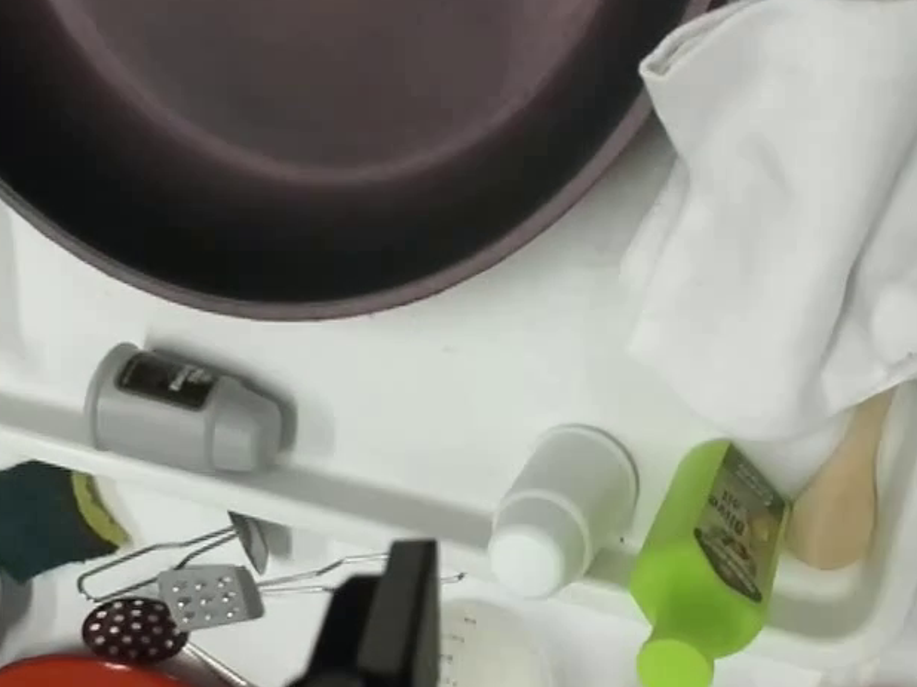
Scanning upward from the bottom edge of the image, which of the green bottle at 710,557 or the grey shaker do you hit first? the green bottle
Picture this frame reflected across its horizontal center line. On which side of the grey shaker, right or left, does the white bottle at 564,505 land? right
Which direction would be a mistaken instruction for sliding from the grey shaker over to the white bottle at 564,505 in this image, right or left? left
